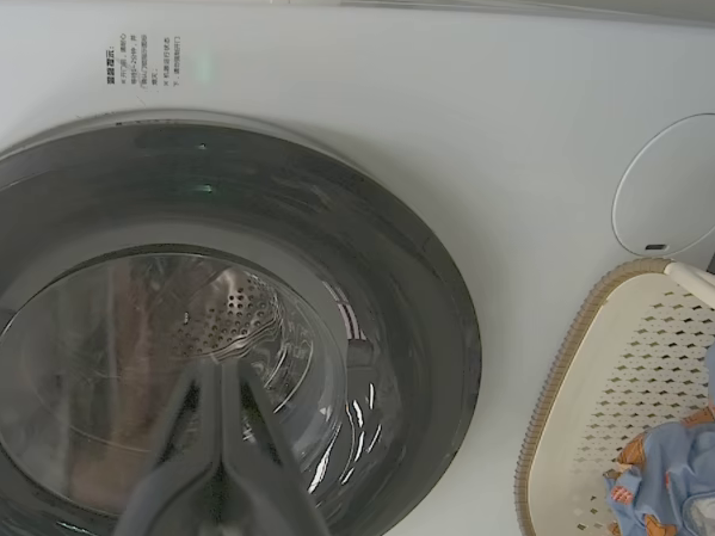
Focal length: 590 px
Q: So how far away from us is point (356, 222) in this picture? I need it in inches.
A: 14.8 inches
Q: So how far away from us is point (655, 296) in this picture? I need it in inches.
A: 18.7 inches
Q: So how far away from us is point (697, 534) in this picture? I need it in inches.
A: 17.1 inches
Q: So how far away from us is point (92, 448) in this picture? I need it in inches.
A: 19.4 inches
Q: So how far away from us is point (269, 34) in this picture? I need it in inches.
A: 13.7 inches
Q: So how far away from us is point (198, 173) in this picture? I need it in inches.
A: 13.1 inches
